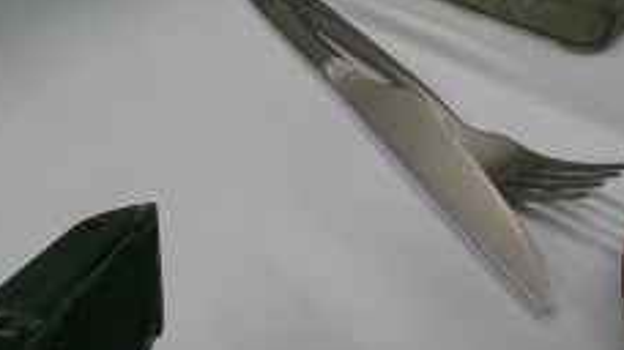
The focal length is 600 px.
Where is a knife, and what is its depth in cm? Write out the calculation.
Pixel: (392, 110)
Edges: (388, 149), (430, 110)
Span in the image = √((430 − 388)² + (149 − 110)²) = 57 px
True span ≈ 2.0 cm
Distance from the camera = focal length × true span / span in the image = 600 × 2.0 / 57 = 21.1 cm
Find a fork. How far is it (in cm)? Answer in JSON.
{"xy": [537, 179], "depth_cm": 17.7}
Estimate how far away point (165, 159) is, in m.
0.218
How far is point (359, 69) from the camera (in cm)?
23.4
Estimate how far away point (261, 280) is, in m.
0.173
